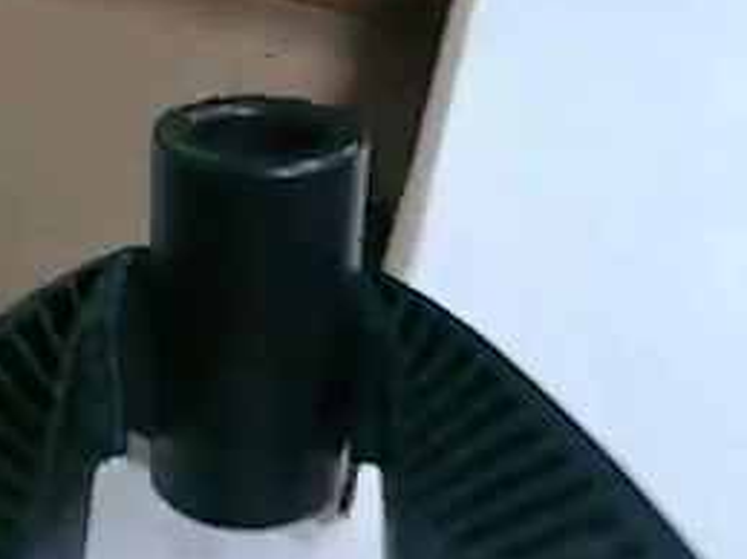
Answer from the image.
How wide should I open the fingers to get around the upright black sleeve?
2.3 centimeters

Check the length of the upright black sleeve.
4.7 centimeters

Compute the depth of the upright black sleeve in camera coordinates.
13.2 centimeters

